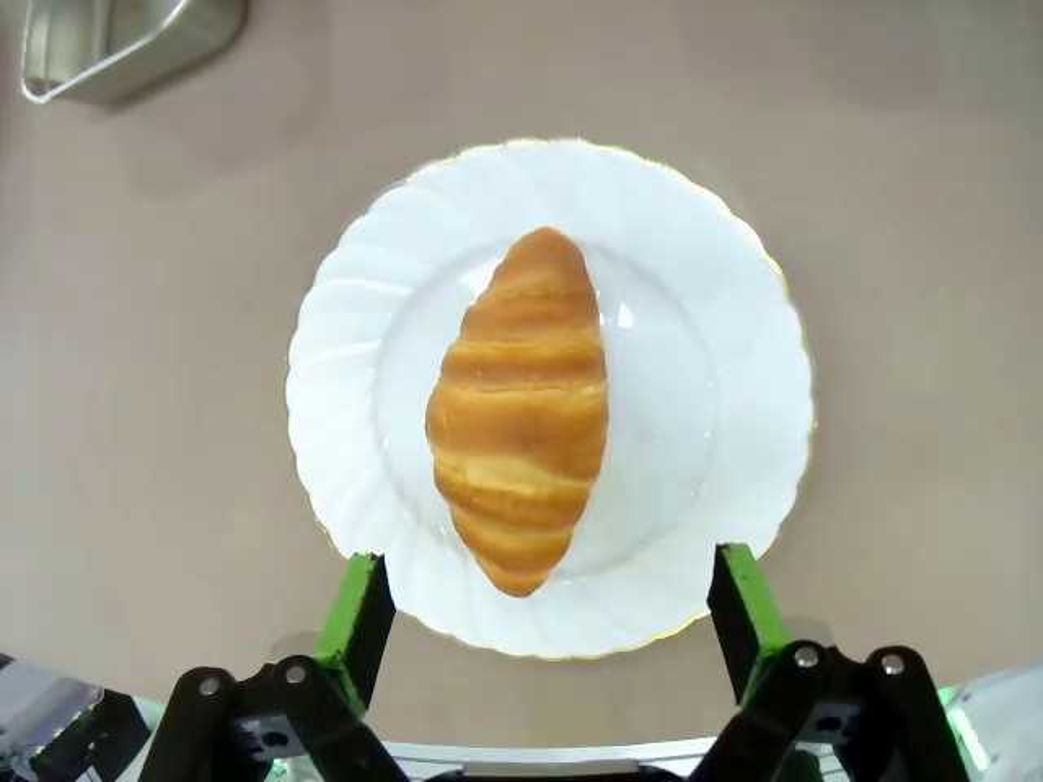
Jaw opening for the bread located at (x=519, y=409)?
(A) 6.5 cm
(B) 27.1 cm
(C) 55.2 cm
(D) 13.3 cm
(A) 6.5 cm
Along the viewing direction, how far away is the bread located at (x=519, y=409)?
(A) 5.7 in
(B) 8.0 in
(B) 8.0 in
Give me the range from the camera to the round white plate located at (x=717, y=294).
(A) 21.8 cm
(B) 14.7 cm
(A) 21.8 cm
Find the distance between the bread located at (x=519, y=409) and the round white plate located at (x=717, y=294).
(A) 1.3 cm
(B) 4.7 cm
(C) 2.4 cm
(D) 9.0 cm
(D) 9.0 cm
